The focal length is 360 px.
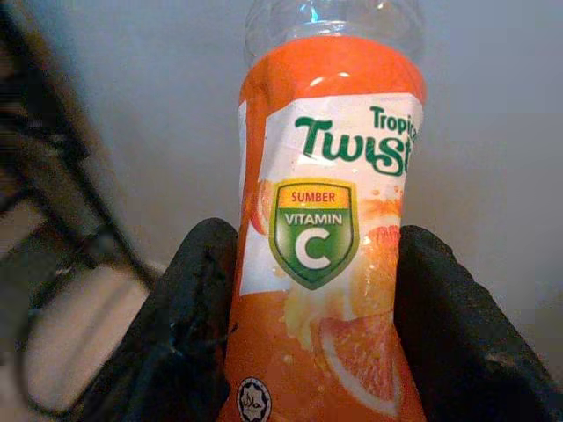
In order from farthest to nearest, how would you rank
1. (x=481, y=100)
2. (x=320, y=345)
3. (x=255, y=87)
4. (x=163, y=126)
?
(x=163, y=126) → (x=481, y=100) → (x=255, y=87) → (x=320, y=345)

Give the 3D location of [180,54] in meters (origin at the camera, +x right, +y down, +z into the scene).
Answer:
(-0.095, -0.147, 0.343)

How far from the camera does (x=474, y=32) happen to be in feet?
0.717

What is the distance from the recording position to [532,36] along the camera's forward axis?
0.209 meters

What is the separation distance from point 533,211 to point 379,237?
287 mm

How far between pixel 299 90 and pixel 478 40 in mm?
201

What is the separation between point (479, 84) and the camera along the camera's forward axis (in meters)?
0.240

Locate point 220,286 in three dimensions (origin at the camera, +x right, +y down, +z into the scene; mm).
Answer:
(-13, 16, 76)

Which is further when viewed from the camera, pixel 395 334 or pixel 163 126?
pixel 163 126

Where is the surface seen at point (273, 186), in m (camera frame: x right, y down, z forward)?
(-0.002, -0.005, 0.077)

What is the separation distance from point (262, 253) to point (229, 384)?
2.6 centimetres

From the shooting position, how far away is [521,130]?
0.251m

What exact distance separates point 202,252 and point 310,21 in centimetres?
6.0

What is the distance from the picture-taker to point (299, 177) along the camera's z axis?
0.075 m

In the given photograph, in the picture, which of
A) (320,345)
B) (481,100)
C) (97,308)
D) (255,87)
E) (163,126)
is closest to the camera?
(320,345)

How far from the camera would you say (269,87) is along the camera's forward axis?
83mm

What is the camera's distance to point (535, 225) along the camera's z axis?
0.301m

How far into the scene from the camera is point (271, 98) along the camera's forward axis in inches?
3.24

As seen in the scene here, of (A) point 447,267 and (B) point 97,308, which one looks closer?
(A) point 447,267

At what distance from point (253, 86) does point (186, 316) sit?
0.182 ft

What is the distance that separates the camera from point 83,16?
0.366 m

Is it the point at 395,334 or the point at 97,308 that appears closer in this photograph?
the point at 395,334

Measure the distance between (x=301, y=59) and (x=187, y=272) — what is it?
2.05 inches
